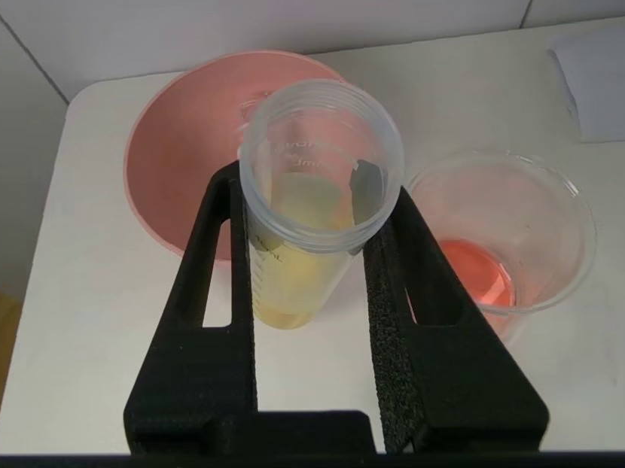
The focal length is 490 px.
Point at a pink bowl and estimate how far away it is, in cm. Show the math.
Position in the image: (185, 135)
Opposite edges: (134, 213), (282, 51)
Size in pixels = √((282 − 134)² + (213 − 51)²) = 219 px
Actual size ≈ 14.1 cm
Distance = focal length × actual size ÷ size in pixels = 490 × 14.1 ÷ 219 = 31.5 cm
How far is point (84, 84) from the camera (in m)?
0.439
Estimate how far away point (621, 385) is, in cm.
26.4
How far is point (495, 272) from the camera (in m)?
0.301
